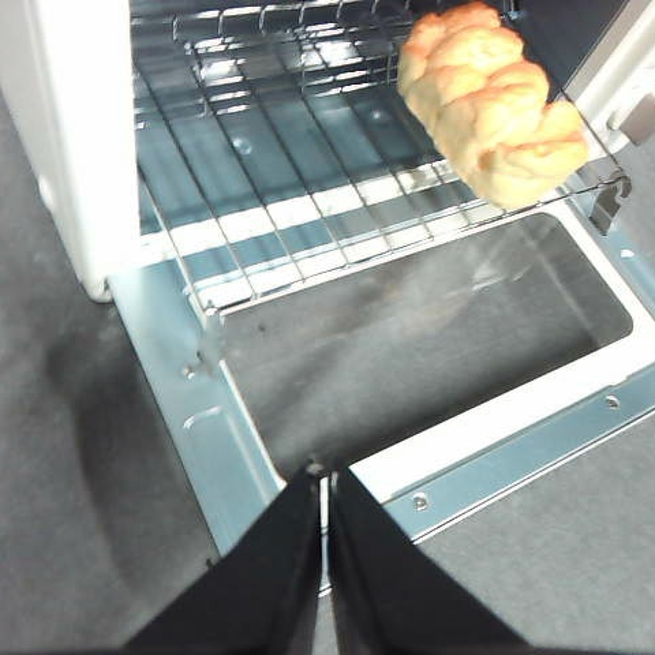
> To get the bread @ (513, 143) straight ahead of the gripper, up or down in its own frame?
up
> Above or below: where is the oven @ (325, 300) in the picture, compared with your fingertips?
above
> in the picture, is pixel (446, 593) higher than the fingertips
no
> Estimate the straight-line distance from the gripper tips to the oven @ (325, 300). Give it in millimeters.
about 238 millimeters
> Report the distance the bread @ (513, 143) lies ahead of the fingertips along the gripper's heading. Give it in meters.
about 0.193 meters
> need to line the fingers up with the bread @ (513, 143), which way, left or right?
right
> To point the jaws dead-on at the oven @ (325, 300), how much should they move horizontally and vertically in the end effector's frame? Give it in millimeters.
1 millimeter left, 39 millimeters down
